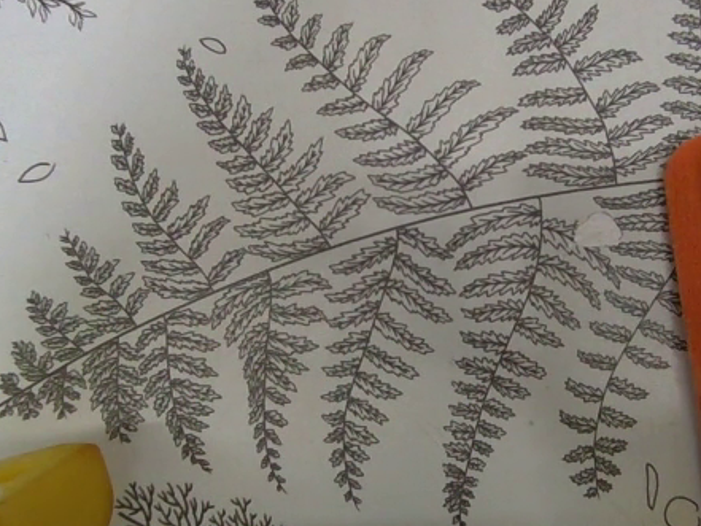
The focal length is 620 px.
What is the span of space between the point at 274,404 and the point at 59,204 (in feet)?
0.172

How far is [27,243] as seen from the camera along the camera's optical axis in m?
0.114

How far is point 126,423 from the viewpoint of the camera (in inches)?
4.30

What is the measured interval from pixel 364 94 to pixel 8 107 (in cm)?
6.5

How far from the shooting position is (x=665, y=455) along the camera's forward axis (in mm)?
96

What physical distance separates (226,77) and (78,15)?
0.031 metres

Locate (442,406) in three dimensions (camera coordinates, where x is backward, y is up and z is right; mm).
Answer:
(-102, -23, 15)

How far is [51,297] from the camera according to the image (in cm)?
11.3

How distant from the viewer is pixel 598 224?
0.100m

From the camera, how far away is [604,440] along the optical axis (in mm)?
97

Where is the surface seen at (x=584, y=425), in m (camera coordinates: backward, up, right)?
(-0.098, -0.026, 0.038)

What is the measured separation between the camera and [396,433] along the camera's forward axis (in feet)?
0.336

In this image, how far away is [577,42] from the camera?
0.103 m

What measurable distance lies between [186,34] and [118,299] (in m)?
0.049

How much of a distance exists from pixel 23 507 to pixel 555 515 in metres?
0.076

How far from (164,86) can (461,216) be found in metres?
0.058

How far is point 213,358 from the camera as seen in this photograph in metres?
0.108

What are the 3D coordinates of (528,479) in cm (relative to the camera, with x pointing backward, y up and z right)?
(-9.9, -3.5, 2.9)
